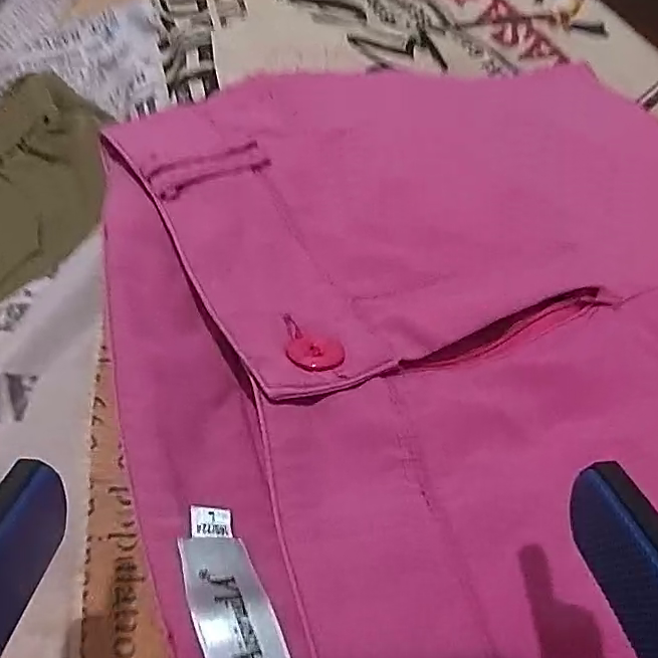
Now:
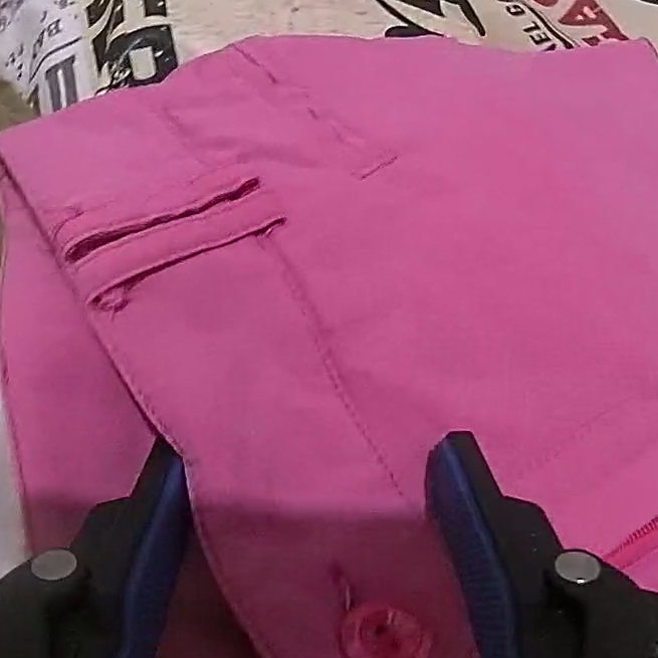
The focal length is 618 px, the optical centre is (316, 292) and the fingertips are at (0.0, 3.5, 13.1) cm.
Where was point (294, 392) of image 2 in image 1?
[267, 236]
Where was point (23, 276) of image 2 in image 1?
[120, 190]
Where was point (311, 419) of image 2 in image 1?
[277, 248]
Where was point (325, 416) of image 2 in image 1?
[286, 247]
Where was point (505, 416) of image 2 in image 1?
[403, 260]
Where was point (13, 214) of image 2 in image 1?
[113, 168]
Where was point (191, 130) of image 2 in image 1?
[220, 121]
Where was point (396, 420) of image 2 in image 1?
[334, 252]
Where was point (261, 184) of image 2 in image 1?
[258, 145]
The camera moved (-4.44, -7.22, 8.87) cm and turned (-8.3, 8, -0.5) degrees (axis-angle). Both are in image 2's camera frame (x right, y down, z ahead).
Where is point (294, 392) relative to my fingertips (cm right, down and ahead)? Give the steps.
Same point in image 1: (267, 236)
Lens distortion: small
Corrected for the turn = (267, 236) rotated by (8.3, -8, 0.5) degrees = (177, 141)
Parallax in y = 141 - 392 = -251 px
Pixels from centre = 141 - 292 = -151 px
Depth = (focal length * move down - pixels from centre * move ahead) / parallax = (618 * (-7.22) - (-151) * 8.87) / (-251) = (-4461.96 - (-1339.37)) / (-251) = -3122.59 / (-251) = 12.4 cm
Right of the camera = (x - centre x) * depth / focal length = (294 - 316) * 12.4 / 618 = -0.4 cm
Down from the camera = (y - centre y) * depth / focal length = (392 - 292) * 12.4 / 618 = 2.0 cm
Offset = (right, down, depth) - fingertips = (-0.4, 2.0, 12.4) - (0.0, 3.5, 13.1) = (-0.4, -1.5, -0.7) cm
Between the fingers? maybe
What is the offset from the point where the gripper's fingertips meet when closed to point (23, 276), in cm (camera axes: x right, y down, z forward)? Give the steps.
Same point in image 1: (120, 190)
Lens distortion: large, but it mostly cancels out here
Corrected for the turn = (120, 190) rotated by (8.3, -8, 0.5) degrees = (12, 84)
Parallax in y = 84 - 276 = -192 px
Pixels from centre = 84 - 292 = -208 px
Depth = (focal length * move down - pixels from centre * move ahead) / parallax = (618 * (-7.22) - (-208) * 8.87) / (-192) = (-4461.96 - (-1844.96)) / (-192) = -2617 / (-192) = 13.6 cm
Right of the camera: about -7.0 cm
Down from the camera: about -0.4 cm
Offset = (right, down, depth) - fingertips = (-7.0, -0.4, 13.6) - (0.0, 3.5, 13.1) = (-7.0, -3.9, 0.5) cm
Between the fingers? no
